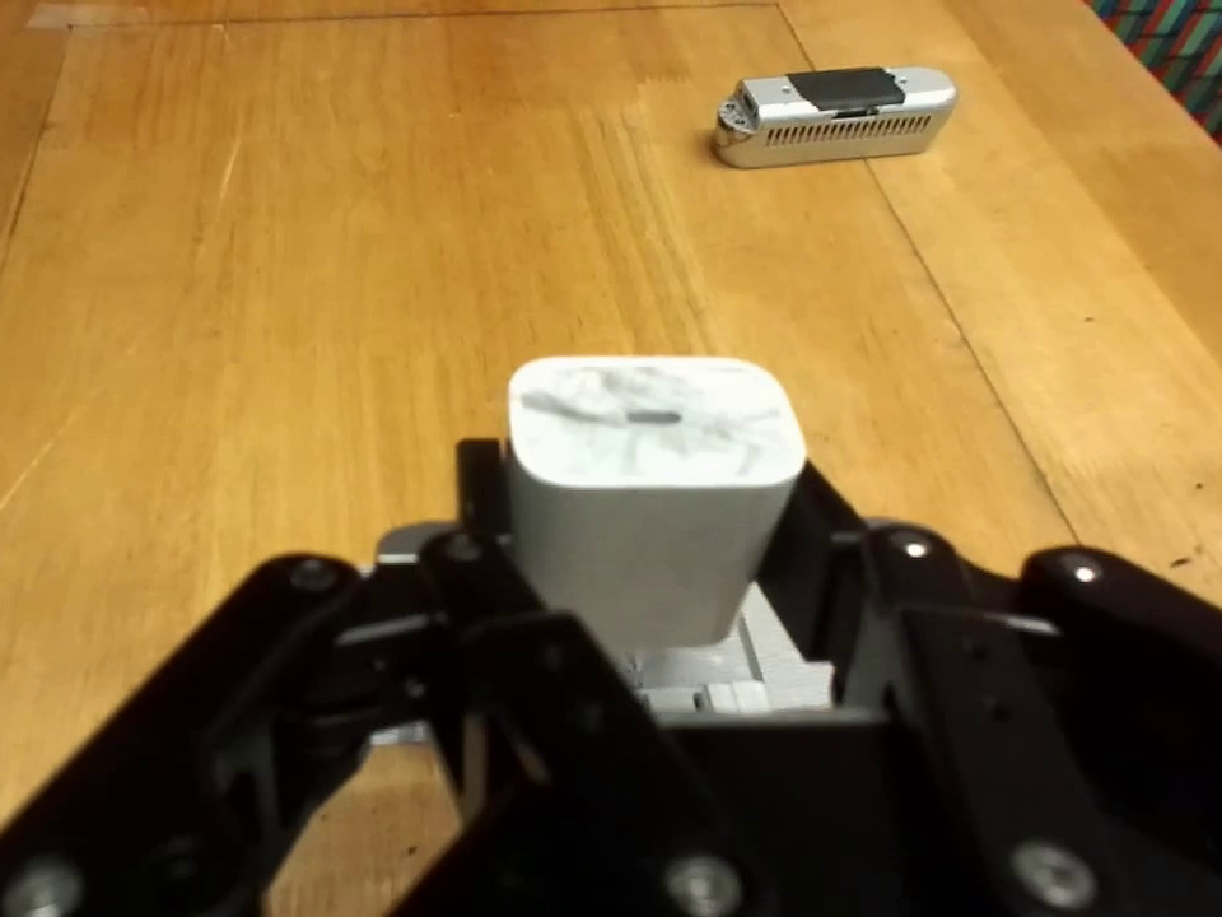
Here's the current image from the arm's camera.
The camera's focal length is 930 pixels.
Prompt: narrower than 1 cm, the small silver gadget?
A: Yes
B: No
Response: B

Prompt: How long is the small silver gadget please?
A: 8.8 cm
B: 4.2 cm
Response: A

